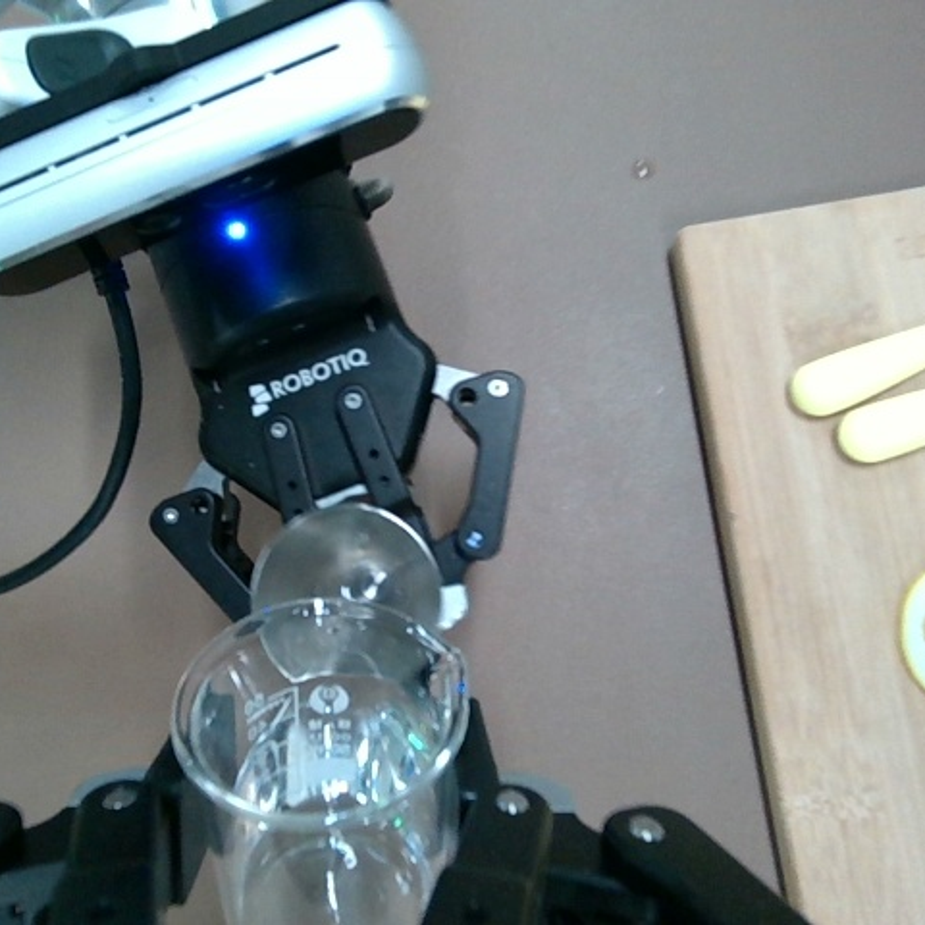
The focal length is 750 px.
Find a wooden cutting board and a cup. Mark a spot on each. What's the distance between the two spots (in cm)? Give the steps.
Wooden cutting board: pixel (881, 779), depth ≈ 27.4 cm
Cup: pixel (320, 713), depth ≈ 14.3 cm
Gap in the image plane ≈ 20.8 cm
Depth gap = 27.4 - 14.3 = 13.1 cm
Total distance = √(gap in the image plane² + depth gap²) = √(20.8² + 13.1²) = 24.6 cm
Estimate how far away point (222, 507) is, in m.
0.248
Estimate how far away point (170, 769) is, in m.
0.126
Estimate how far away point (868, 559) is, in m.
0.287
